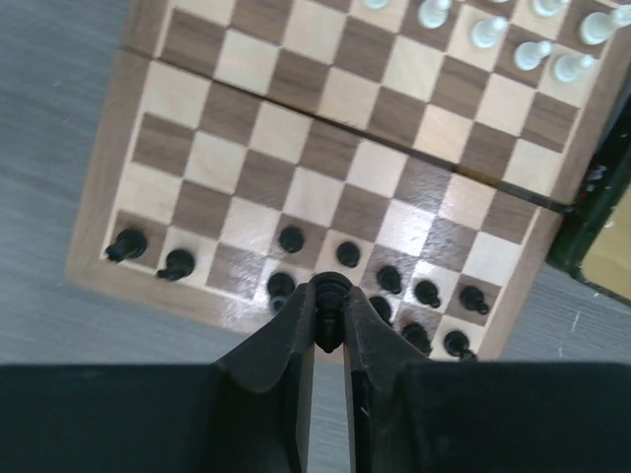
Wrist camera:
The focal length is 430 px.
### What's the depth of the spot at (95,308) in this frame?
Around 30 centimetres.

### Which of these is closer to the viewer: the spot at (22,141) or the spot at (270,353)?
The spot at (270,353).

### Give the depth of the spot at (273,303) relative to the camera.
Around 27 centimetres.

### distance from camera to the spot at (250,114)?
Around 25 centimetres.

### depth from camera for the spot at (201,360)
Around 31 centimetres.

### Can you tell if the spot at (424,212) is more than 40 centimetres away from the camera? True or false?
False.

